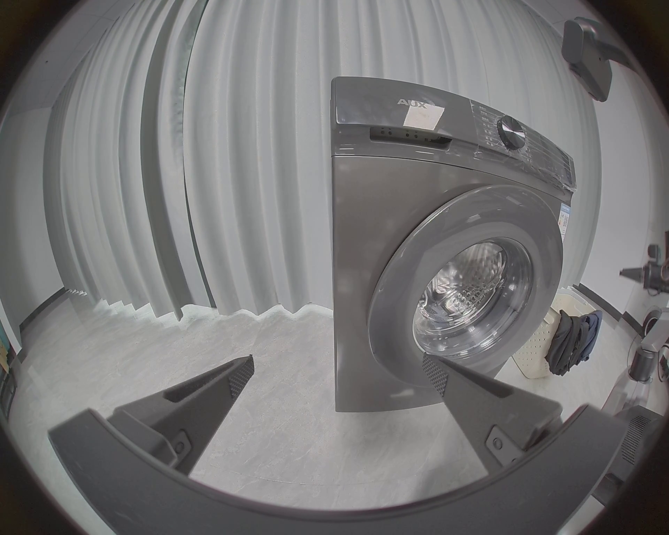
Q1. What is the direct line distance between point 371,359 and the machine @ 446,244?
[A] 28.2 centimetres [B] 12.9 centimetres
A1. [A] 28.2 centimetres

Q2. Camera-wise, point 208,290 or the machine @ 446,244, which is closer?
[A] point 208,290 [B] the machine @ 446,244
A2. [B] the machine @ 446,244

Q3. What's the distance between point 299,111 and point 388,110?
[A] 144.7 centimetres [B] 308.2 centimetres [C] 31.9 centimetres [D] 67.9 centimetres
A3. [D] 67.9 centimetres

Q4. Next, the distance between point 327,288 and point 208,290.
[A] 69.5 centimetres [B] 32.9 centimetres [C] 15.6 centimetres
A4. [A] 69.5 centimetres

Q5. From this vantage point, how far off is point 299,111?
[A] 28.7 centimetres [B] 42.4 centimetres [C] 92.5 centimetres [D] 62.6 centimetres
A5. [D] 62.6 centimetres

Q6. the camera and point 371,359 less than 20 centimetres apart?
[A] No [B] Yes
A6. [A] No

